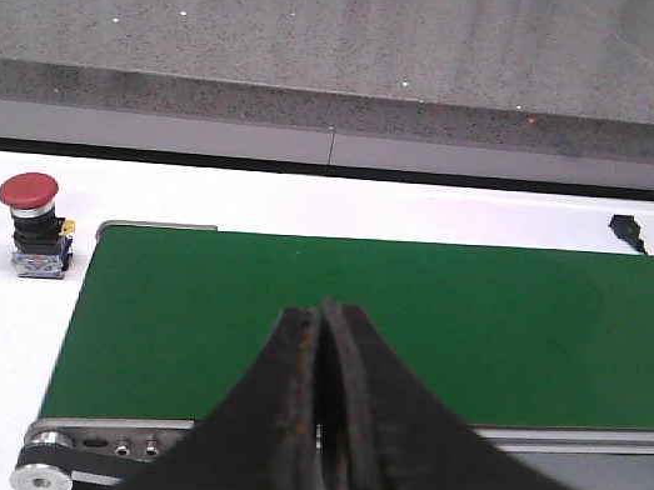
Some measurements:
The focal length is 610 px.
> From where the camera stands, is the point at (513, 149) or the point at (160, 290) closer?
The point at (160, 290) is nearer the lens.
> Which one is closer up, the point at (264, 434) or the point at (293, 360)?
Going with the point at (264, 434).
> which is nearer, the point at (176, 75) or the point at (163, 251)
The point at (163, 251), it seems.
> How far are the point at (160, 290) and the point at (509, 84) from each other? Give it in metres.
0.428 m
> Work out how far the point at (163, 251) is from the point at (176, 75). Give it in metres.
Best guess: 0.210 m.
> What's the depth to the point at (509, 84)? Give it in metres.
The camera is 0.628 m from the point at (509, 84).
